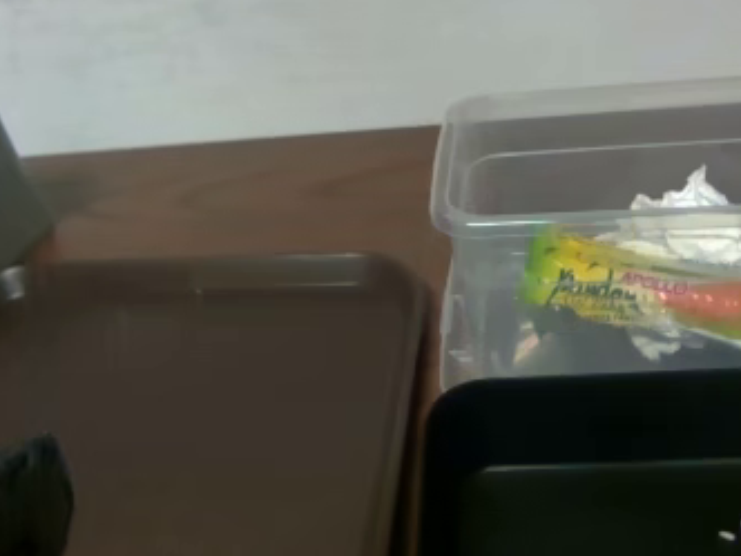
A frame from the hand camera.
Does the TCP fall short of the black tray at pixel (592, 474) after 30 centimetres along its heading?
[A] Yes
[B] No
[B]
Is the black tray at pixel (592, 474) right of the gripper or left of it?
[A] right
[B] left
[A]
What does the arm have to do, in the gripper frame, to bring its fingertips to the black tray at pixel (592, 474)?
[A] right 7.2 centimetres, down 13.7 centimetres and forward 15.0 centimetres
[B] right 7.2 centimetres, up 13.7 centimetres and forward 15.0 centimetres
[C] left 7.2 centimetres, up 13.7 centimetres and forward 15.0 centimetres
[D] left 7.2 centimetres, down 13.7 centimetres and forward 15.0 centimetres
[A]
